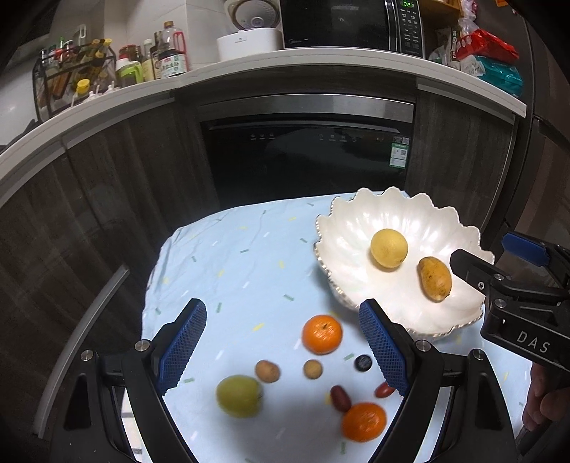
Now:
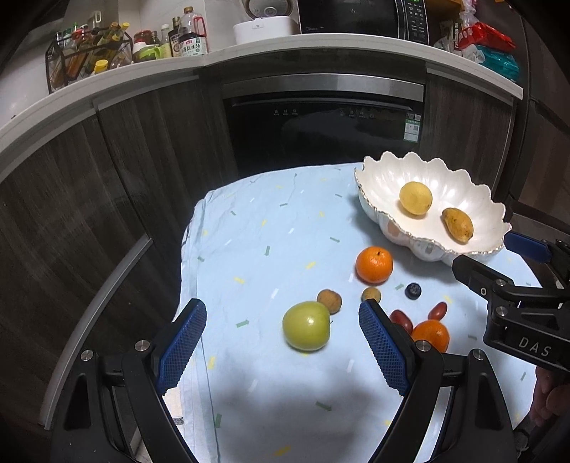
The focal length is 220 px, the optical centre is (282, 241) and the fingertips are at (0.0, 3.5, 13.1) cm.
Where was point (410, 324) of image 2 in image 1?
[349, 402]
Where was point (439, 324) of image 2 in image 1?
[377, 407]
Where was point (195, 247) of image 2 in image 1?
[155, 297]
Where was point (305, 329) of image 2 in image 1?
[235, 401]
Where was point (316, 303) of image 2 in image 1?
[248, 377]
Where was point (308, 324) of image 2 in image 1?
[237, 398]
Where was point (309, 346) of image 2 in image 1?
[240, 413]
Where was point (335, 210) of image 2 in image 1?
[297, 259]
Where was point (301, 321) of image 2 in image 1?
[231, 395]
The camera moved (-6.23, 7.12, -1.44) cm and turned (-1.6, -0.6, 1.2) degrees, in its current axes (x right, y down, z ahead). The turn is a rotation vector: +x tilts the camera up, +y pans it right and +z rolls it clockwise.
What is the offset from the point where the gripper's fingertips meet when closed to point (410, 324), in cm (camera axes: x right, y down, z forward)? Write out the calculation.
Match in image 1: (349, 402)
Lens distortion: too large to triangulate
Estimated depth ≈ 18.9 cm
Right of the camera ≈ 13.4 cm
Down from the camera ≈ 8.6 cm
From the fingertips = (right, down, depth) − fingertips = (13.4, 8.6, 18.9) − (0.0, 3.5, 13.1) = (13.4, 5.1, 5.8) cm
Between the fingers? no
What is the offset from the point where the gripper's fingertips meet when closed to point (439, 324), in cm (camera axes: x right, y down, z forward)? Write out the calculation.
Match in image 1: (377, 407)
Lens distortion: too large to triangulate
Estimated depth ≈ 16.3 cm
Right of the camera ≈ 15.3 cm
Down from the camera ≈ 8.1 cm
From the fingertips = (right, down, depth) − fingertips = (15.3, 8.1, 16.3) − (0.0, 3.5, 13.1) = (15.3, 4.6, 3.2) cm
Between the fingers? no
